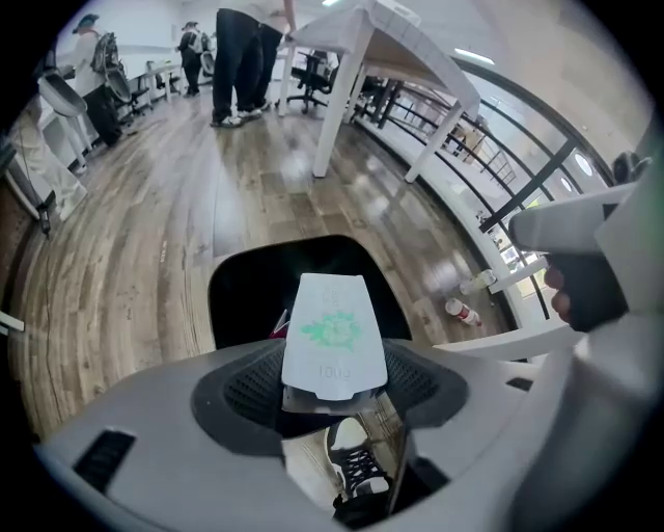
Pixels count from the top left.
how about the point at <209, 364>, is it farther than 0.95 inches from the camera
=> yes
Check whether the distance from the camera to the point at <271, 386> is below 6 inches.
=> yes
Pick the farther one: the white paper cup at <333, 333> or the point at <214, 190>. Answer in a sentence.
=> My answer is the point at <214, 190>.
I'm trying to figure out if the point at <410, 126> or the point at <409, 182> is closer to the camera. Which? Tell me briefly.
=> the point at <409, 182>
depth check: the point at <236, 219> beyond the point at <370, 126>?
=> no
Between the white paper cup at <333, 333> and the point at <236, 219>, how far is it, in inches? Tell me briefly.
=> About 22.6 inches.
